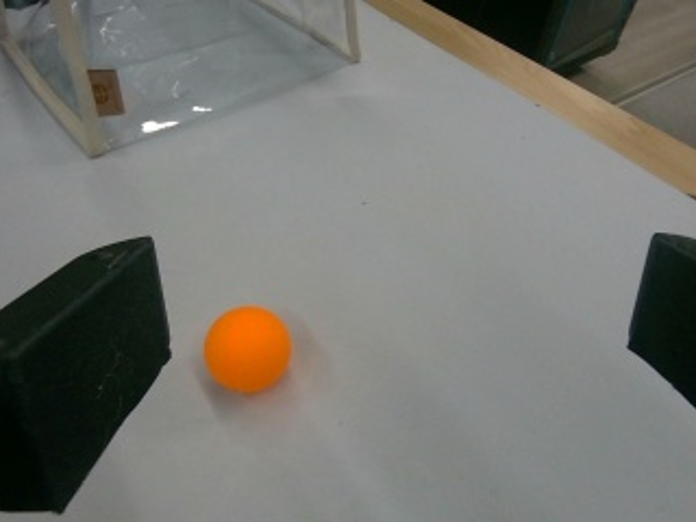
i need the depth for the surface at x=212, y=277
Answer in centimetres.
roughly 27.6 centimetres
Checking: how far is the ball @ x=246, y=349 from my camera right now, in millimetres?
roughly 210 millimetres
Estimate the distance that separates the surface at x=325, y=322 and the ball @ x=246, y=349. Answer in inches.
roughly 2.3 inches
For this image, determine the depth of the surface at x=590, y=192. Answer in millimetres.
roughly 338 millimetres
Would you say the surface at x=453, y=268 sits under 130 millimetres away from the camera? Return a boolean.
false
